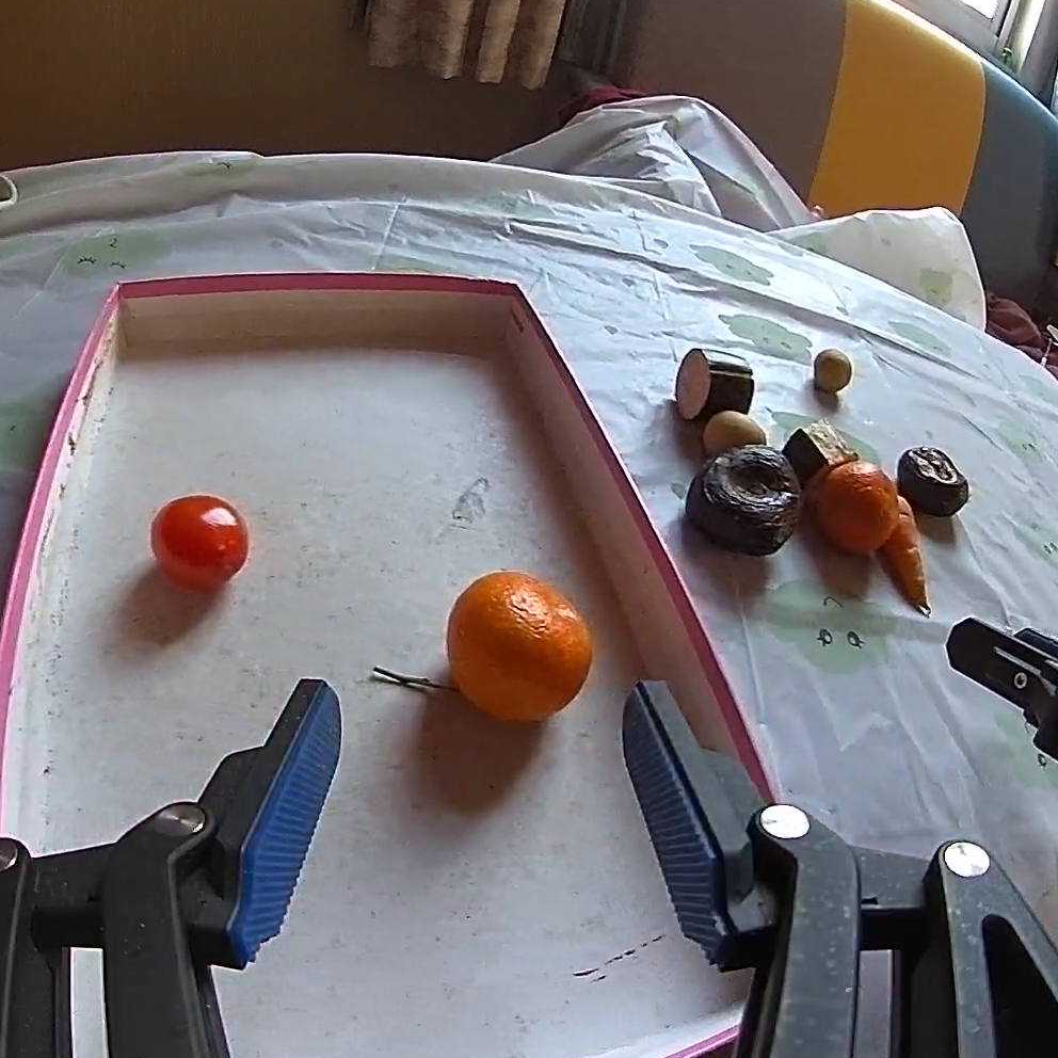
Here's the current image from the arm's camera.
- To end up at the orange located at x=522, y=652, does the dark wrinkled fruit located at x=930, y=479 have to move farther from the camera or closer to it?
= closer
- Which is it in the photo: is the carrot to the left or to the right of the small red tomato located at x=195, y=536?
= right
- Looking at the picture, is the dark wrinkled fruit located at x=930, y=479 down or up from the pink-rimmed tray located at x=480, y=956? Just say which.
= up
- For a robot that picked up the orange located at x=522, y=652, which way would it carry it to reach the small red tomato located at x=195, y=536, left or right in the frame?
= left
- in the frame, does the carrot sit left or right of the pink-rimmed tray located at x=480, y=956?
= right
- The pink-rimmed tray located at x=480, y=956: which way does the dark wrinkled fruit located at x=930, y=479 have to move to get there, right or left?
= left
